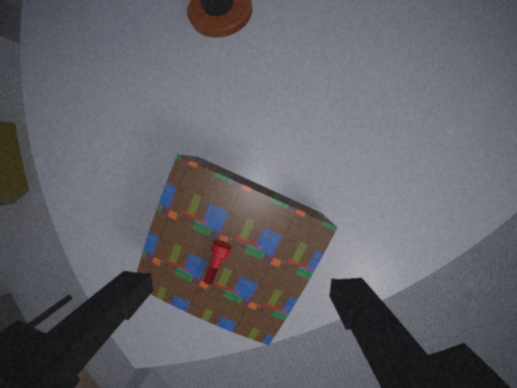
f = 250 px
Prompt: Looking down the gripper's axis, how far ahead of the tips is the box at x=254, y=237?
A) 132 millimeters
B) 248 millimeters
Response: A

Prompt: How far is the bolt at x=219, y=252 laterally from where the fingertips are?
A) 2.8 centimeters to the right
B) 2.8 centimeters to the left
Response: B

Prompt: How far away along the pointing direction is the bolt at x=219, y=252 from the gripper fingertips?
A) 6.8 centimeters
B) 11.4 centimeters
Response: B

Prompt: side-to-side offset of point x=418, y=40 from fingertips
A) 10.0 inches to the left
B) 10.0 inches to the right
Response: B

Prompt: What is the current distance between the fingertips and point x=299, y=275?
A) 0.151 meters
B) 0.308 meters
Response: A

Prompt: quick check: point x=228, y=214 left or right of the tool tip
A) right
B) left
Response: B

